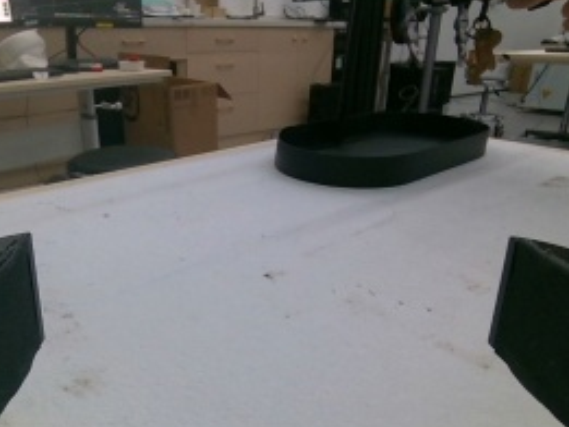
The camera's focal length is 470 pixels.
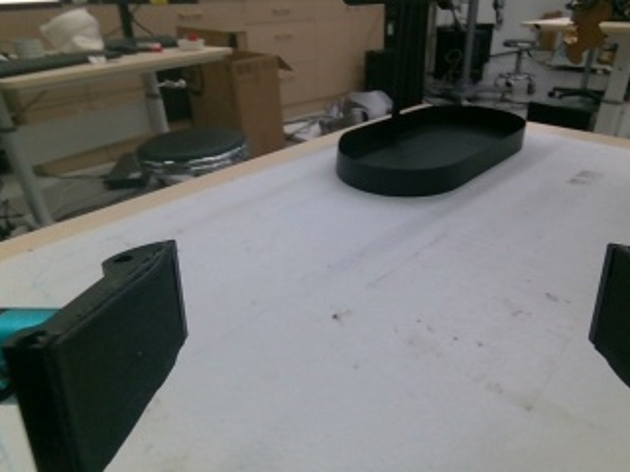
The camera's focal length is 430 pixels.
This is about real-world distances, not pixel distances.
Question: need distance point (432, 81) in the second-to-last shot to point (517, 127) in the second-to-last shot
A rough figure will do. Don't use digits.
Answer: Seventy-nine centimetres

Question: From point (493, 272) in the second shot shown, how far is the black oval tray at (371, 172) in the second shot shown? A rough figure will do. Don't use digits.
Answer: Seventeen centimetres

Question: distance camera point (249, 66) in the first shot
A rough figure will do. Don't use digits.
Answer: Three hundred eight centimetres

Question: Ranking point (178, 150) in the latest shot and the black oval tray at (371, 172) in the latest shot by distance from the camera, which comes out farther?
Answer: Point (178, 150) in the latest shot

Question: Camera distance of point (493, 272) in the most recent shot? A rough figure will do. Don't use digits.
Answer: Thirty-one centimetres

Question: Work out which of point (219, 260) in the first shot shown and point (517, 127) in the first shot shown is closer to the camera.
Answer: Point (219, 260) in the first shot shown

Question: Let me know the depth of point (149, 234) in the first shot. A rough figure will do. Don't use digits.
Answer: Thirty-four centimetres

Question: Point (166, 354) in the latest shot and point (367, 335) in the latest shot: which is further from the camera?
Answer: Point (367, 335) in the latest shot

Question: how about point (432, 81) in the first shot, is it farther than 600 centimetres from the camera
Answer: No

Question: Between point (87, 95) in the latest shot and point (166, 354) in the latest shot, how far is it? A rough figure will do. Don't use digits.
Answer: Two hundred two centimetres

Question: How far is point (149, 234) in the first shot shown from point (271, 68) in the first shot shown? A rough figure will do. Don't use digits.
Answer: Three hundred five centimetres

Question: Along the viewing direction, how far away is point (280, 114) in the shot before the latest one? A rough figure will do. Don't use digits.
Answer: Three hundred thirty-nine centimetres

